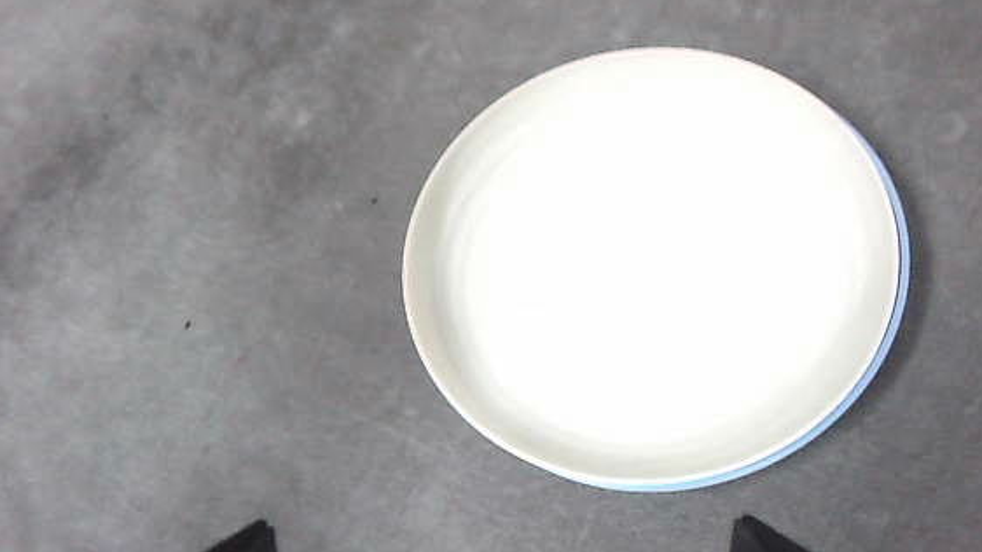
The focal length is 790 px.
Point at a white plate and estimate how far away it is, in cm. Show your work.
Pixel: (652, 262)
Opposite edges: (402, 269), (909, 269)
Apparent size = 909 - 402 = 507 px
Real size ≈ 21.7 cm
Distance from the camera = focal length · real size / apparent size = 790 · 21.7 / 507 = 33.8 cm
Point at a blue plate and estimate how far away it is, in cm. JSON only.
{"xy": [893, 287], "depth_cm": 30.7}
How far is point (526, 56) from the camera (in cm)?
42.6
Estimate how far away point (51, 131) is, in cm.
51.7
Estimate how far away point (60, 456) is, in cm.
41.9
